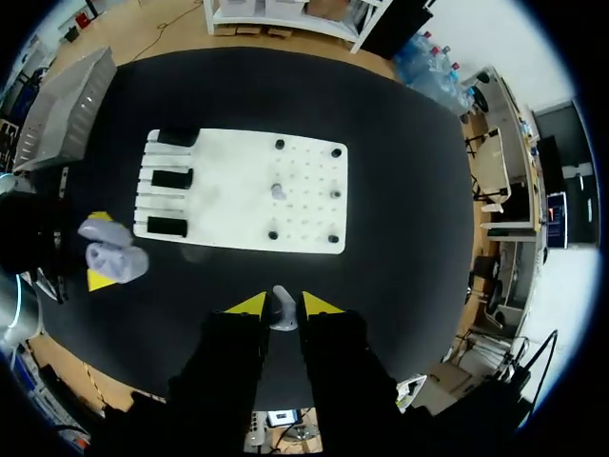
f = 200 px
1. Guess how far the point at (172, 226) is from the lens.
21.1cm.
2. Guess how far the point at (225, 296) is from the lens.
24.7cm.
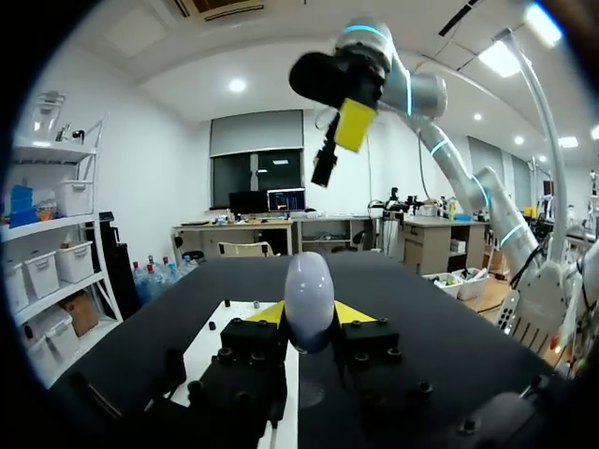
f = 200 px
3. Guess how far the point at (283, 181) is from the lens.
297.2cm.
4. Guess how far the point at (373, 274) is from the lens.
50.4cm.
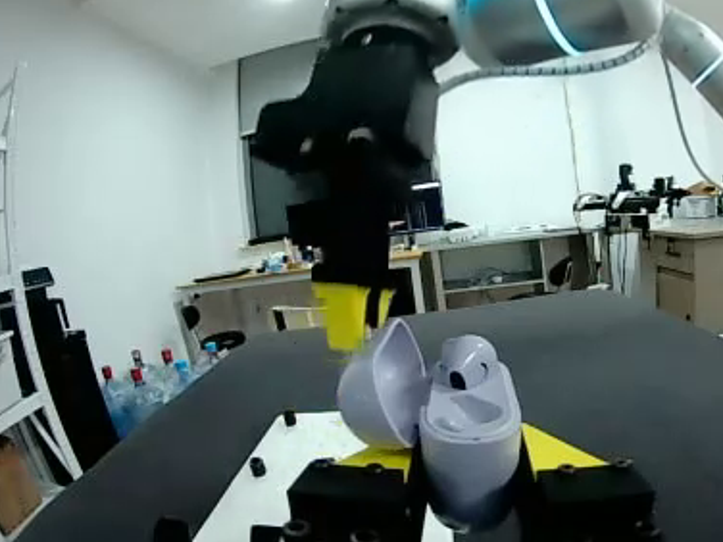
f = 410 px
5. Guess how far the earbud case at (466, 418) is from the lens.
9.0cm.
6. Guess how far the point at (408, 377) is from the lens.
10.5cm.
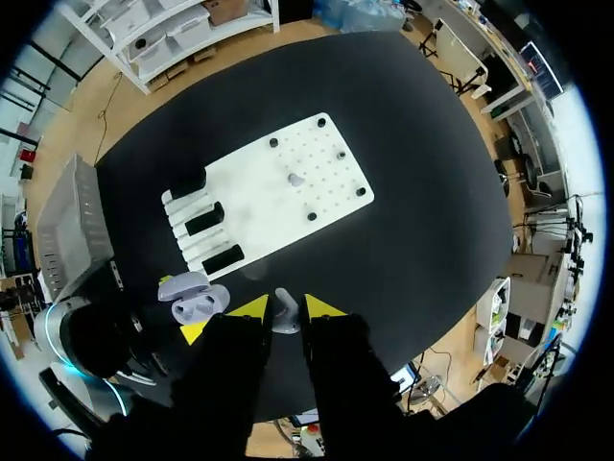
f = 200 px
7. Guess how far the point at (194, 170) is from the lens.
24.4cm.
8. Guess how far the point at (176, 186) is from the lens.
25.1cm.
